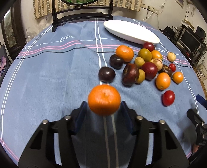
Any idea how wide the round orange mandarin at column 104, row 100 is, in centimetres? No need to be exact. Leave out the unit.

4

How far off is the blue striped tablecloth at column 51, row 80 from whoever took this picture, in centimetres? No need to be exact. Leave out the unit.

14

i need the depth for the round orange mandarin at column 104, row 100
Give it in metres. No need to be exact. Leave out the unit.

0.09

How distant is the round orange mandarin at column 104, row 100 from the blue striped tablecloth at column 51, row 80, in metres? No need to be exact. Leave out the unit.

0.12

